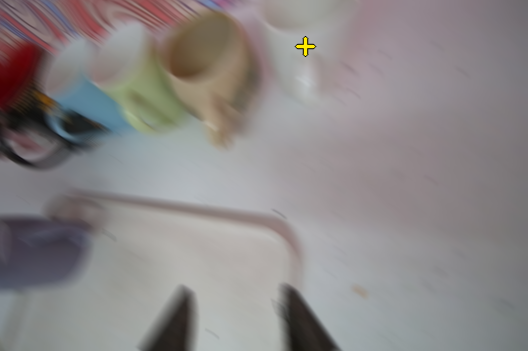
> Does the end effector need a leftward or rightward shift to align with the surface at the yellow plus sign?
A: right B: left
A
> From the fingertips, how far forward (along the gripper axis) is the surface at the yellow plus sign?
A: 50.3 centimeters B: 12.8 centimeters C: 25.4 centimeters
B
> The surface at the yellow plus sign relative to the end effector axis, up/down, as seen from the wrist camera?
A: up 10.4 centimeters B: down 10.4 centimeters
A
